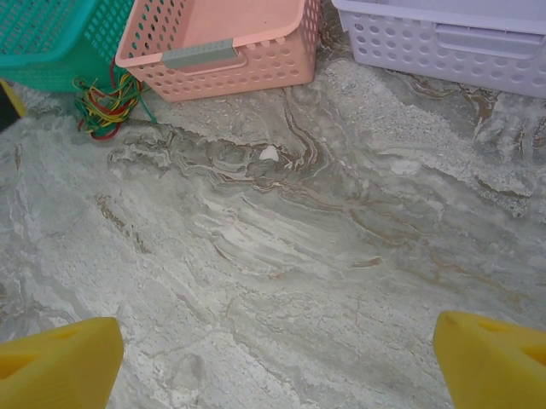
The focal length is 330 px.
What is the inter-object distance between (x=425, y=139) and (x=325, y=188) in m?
0.10

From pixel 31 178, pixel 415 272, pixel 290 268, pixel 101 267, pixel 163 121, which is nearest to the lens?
pixel 415 272

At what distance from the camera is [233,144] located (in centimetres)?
36.7

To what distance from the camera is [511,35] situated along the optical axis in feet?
0.75

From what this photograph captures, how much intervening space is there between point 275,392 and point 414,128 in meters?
0.26

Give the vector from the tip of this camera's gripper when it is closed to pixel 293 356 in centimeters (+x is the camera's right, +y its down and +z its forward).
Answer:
(1.4, 8.7, 17.3)

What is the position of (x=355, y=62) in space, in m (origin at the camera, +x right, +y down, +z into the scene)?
(0.086, -0.151, 0.352)

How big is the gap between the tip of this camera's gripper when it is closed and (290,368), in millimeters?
196

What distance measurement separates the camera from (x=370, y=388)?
24.1 centimetres

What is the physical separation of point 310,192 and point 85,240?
0.890 ft

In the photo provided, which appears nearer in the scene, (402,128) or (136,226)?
(402,128)

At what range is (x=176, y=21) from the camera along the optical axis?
0.45 metres

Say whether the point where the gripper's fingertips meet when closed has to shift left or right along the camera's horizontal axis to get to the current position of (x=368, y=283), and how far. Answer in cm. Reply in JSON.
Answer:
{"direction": "right", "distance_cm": 7.5}

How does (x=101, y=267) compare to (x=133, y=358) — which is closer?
(x=133, y=358)

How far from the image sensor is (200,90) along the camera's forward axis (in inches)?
15.24

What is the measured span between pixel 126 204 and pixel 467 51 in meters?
0.37

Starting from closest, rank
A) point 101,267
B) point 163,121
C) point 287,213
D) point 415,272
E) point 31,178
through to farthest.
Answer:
point 415,272, point 287,213, point 101,267, point 163,121, point 31,178

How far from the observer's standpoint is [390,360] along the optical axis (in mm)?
244

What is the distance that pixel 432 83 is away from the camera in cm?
31.4

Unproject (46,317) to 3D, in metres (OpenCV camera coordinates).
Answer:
(-0.252, 0.125, 0.365)

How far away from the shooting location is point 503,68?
0.26 m

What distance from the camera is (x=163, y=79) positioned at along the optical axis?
0.37 meters

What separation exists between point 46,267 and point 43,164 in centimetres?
16.1

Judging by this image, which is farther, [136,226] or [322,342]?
[136,226]

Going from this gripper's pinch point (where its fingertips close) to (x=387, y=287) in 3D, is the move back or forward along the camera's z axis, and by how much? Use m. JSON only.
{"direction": "forward", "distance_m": 0.169}

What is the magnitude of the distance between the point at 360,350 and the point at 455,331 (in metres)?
0.19

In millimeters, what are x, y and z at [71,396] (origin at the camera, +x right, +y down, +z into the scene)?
(-45, 43, 73)
